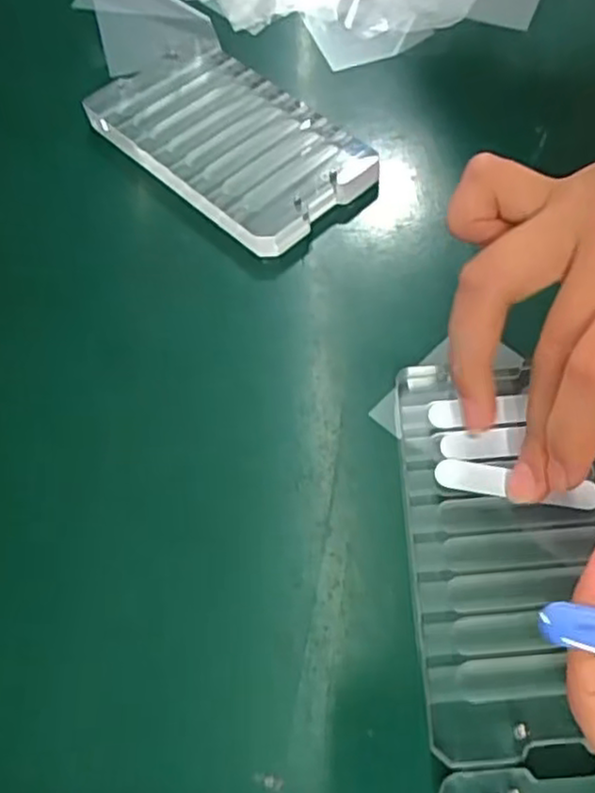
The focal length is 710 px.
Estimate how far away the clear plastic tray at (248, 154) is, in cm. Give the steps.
Edge pixels: (110, 81), (310, 235)
Physical span: about 11.1 cm
Span in the image = sqrt((310 - 110)^2 + (235 - 81)^2) = 252 px
Distance = focal length * physical span / span in the image = 710 * 11.1 / 252 = 31.3 cm
